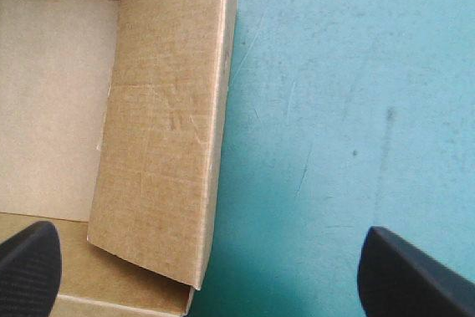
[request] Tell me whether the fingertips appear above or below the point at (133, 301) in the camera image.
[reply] Above
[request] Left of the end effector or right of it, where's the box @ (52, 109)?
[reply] Left
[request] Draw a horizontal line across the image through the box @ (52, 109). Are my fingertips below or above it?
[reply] Below
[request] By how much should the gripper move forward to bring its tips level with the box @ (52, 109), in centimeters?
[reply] 20.9 cm
